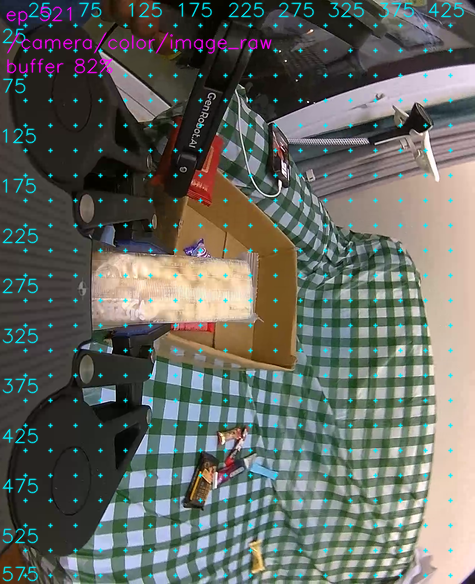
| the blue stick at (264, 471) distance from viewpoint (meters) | 0.547 |
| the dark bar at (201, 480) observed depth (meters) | 0.395 |
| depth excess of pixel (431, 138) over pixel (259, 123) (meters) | 0.259 |
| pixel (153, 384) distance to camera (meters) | 0.391 |
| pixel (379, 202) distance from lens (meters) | 1.029 |
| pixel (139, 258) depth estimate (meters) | 0.121 |
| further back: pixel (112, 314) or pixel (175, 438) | pixel (175, 438) |
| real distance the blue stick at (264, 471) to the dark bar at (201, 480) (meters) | 0.224 |
